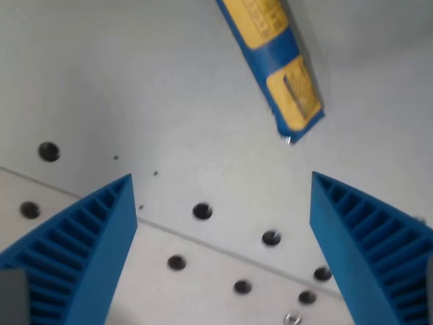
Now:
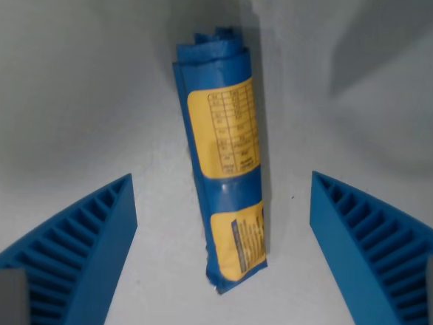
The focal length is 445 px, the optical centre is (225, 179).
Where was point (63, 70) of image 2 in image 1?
[127, 11]
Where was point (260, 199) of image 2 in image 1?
[298, 53]
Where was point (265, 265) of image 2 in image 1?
[323, 114]
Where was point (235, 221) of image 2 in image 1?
[285, 76]
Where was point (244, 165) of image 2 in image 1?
[277, 26]
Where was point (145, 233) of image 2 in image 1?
[223, 122]
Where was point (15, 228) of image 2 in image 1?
[131, 149]
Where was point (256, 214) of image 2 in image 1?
[299, 66]
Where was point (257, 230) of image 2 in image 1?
[305, 79]
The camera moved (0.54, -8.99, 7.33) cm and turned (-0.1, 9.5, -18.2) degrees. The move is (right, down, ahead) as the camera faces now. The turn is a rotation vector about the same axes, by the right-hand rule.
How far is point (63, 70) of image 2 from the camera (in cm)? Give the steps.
Same point in image 1: (127, 11)
Lens distortion: small
Corrected for the turn = (127, 11) rotated by (0.1, -9.5, 18.2) degrees = (109, -32)
Parallax in y = -32 − 70 = -102 px
Pixels from centre = -32 − 179 = -211 px
Depth = (focal length × move down − pixels from centre × move ahead) ÷ parallax = (445 × (-8.99) − (-211) × 7.33) ÷ (-102) = (-4000.55 − (-1546.63)) ÷ (-102) = -2453.92 ÷ (-102) = 24.1 cm
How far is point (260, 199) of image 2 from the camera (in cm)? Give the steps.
Same point in image 1: (298, 53)
Lens distortion: small
Corrected for the turn = (298, 53) rotated by (0.1, -9.5, 18.2) degrees = (260, 72)
Parallax in y = 72 − 199 = -127 px
Pixels from centre = 72 − 179 = -107 px
Depth = (focal length × move down − pixels from centre × move ahead) ÷ parallax = (445 × (-8.99) − (-107) × 7.33) ÷ (-127) = (-4000.55 − (-784.31)) ÷ (-127) = -3216.24 ÷ (-127) = 25.3 cm
